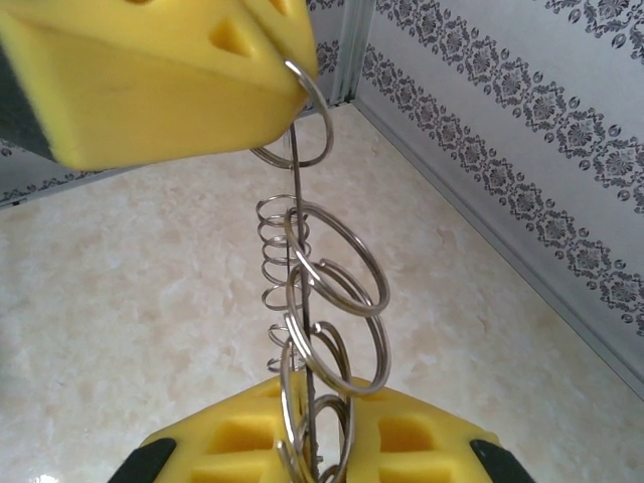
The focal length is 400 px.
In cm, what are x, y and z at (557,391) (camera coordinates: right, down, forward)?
(31.1, 19.3, 51.7)

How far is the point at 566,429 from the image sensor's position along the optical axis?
49.1 centimetres

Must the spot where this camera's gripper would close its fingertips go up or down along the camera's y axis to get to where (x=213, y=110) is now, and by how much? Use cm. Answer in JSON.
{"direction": "up", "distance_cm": 5.6}

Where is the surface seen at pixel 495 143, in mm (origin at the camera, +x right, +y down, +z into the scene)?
(275, -162, 624)

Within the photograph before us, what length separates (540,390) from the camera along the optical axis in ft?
1.692

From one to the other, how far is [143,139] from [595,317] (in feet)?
2.257

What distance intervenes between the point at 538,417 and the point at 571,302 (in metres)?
0.197

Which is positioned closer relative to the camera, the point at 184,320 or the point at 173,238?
the point at 184,320

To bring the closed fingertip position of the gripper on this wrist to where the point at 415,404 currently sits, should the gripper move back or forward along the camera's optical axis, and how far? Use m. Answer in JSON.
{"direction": "back", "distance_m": 0.018}

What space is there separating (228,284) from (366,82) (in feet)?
1.740

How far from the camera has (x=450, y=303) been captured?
0.579m

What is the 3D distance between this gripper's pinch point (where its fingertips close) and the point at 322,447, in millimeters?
407

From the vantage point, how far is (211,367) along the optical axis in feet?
1.604

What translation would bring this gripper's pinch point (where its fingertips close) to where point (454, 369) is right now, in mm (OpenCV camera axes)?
(174, 128, 427)

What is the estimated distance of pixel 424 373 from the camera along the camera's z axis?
1.684 feet

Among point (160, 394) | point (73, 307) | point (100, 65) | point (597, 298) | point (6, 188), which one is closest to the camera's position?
point (100, 65)

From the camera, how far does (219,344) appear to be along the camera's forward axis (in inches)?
19.95

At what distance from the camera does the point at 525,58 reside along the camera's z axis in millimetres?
534

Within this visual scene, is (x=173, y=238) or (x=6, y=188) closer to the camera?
(x=173, y=238)

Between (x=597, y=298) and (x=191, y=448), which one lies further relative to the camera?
(x=597, y=298)

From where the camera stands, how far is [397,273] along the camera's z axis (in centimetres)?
59.9

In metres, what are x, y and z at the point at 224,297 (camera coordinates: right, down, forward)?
(-0.134, 0.071, 0.546)

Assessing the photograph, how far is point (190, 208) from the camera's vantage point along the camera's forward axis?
2.059 feet

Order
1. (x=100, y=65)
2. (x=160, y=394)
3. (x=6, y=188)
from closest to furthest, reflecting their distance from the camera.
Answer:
1. (x=100, y=65)
2. (x=160, y=394)
3. (x=6, y=188)

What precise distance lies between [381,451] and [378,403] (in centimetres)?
1.5

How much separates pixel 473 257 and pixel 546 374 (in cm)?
19.7

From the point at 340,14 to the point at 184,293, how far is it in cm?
58.2
